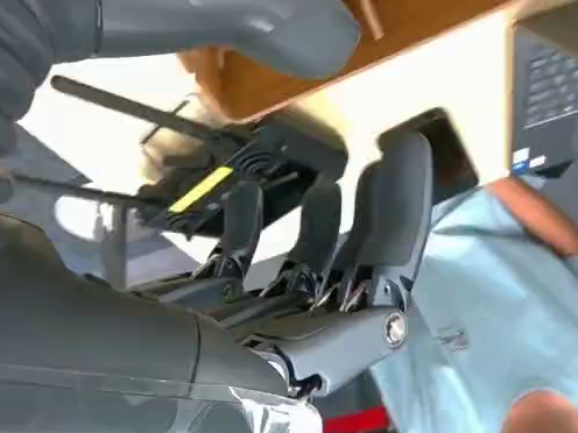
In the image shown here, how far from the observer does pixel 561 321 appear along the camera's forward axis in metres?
0.77

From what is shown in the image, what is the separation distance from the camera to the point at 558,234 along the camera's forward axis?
0.89 meters

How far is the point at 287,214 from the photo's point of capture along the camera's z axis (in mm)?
572

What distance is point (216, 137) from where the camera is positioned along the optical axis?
43.4cm

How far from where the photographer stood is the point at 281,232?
648mm
